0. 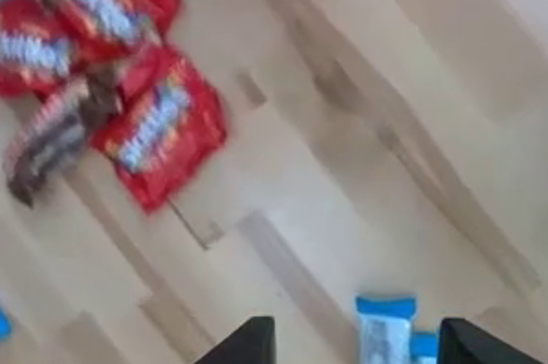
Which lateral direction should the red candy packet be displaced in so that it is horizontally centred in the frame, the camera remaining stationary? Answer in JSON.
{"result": "right"}

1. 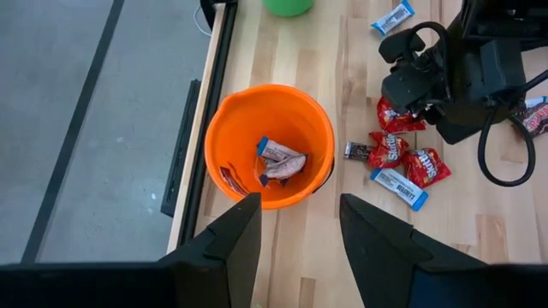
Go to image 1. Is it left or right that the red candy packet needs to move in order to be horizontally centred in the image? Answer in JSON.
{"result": "left"}

